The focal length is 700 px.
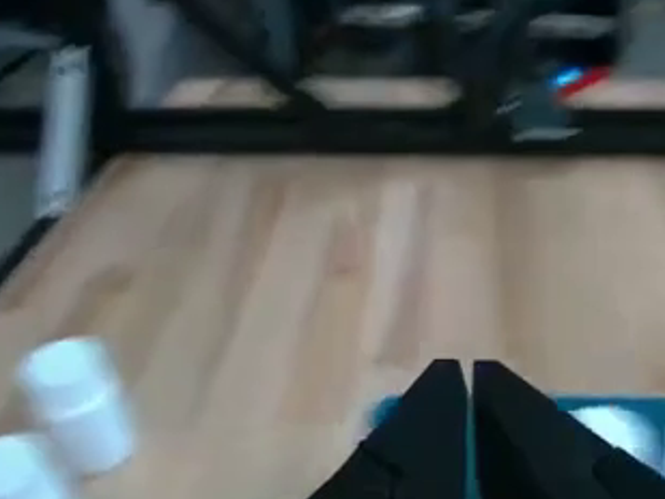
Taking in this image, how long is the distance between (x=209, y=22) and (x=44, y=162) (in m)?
0.23

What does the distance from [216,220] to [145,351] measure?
0.16 metres

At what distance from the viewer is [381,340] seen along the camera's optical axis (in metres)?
0.47

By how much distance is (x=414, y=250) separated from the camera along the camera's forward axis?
556mm

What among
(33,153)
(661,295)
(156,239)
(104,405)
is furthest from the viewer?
(33,153)

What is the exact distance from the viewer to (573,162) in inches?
25.43

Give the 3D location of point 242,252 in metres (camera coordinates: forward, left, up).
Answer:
(0.575, 0.070, -0.003)

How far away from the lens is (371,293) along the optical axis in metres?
0.52

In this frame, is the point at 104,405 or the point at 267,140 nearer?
the point at 104,405

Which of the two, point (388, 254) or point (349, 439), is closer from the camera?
point (349, 439)

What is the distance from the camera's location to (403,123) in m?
0.70

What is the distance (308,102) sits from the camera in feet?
2.28

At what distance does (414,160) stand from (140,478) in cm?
39.6

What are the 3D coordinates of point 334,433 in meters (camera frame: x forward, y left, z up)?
(0.412, -0.002, -0.108)

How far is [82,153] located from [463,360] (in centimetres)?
42.7

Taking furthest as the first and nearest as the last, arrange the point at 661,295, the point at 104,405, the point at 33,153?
the point at 33,153, the point at 661,295, the point at 104,405

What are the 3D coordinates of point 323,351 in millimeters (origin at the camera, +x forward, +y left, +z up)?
(469, 5, -68)

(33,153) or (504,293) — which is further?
(33,153)

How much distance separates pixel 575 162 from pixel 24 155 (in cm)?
55.7

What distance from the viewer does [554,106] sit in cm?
68.0

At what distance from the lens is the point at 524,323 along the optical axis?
0.47 metres

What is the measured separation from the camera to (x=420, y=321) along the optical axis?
0.48 meters

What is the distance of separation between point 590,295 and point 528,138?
0.720 ft
